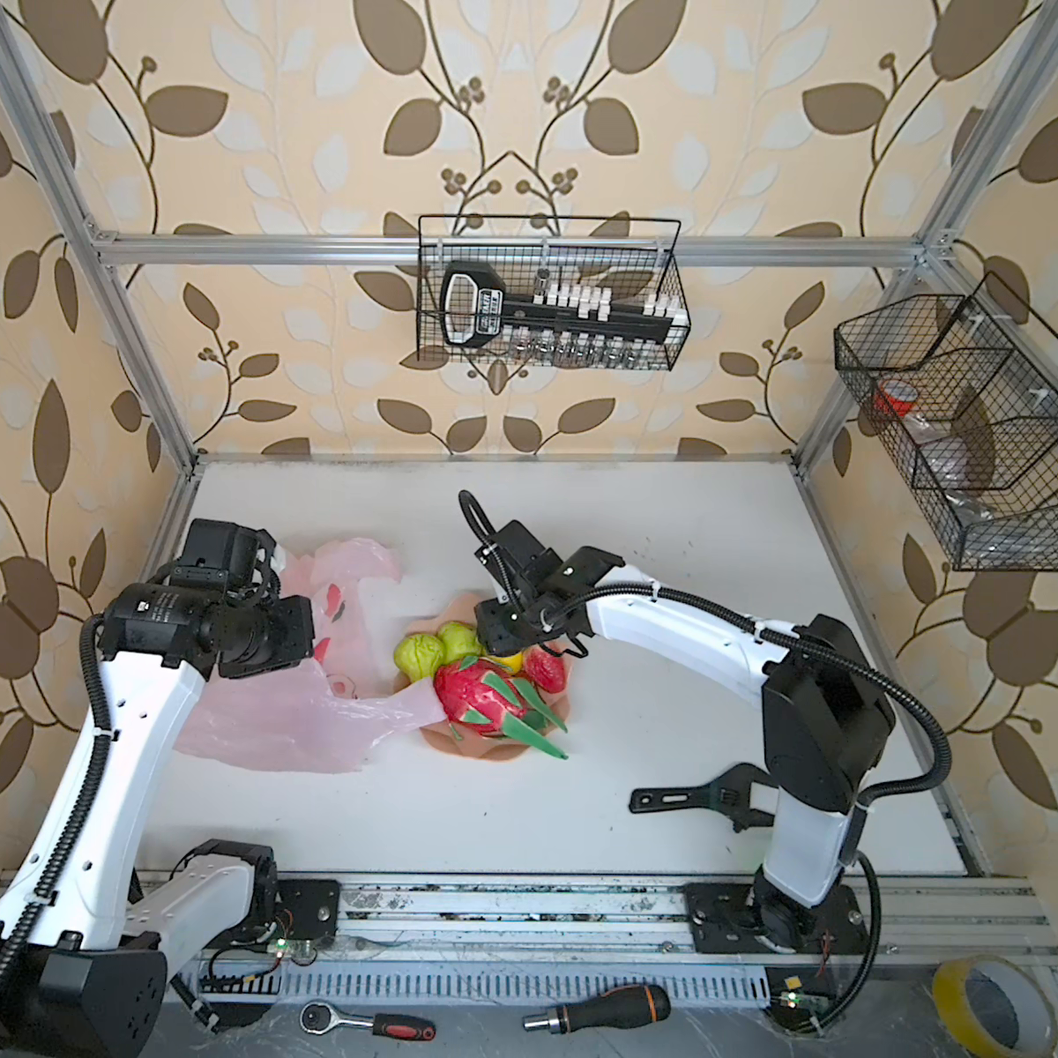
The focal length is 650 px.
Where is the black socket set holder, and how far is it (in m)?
(574, 324), 0.854 m
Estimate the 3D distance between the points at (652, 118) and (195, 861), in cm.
99.5
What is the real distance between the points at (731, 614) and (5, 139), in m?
0.98
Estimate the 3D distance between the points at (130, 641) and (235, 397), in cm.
77.6
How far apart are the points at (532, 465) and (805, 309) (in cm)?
50.9
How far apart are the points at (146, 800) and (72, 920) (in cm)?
7.8
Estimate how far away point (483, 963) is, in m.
0.73
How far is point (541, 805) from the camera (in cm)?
83.4
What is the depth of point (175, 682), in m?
0.46
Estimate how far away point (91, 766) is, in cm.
42.2
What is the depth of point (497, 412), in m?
1.19
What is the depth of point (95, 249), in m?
0.92
